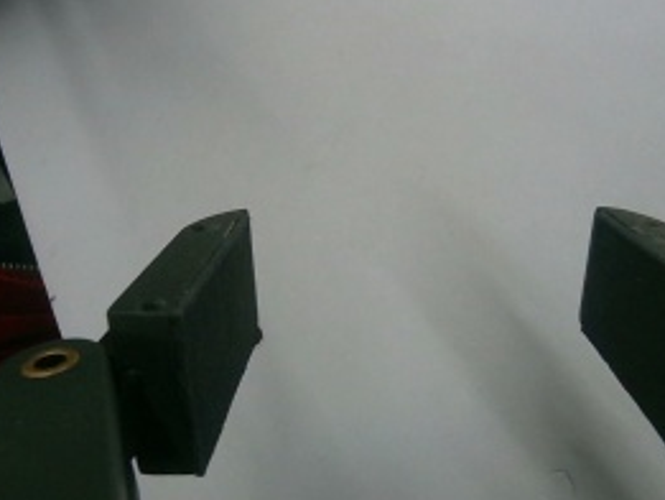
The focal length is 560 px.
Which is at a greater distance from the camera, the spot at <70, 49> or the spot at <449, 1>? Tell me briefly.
It would be the spot at <70, 49>.

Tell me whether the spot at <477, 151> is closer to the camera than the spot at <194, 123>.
Yes

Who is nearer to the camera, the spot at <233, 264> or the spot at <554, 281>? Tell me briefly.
The spot at <233, 264> is closer.

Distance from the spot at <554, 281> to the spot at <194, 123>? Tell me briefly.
About 15.2cm.

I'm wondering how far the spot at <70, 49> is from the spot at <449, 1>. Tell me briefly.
Best guess: 19.1cm.

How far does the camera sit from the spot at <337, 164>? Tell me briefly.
Roughly 18.9cm from the viewpoint.

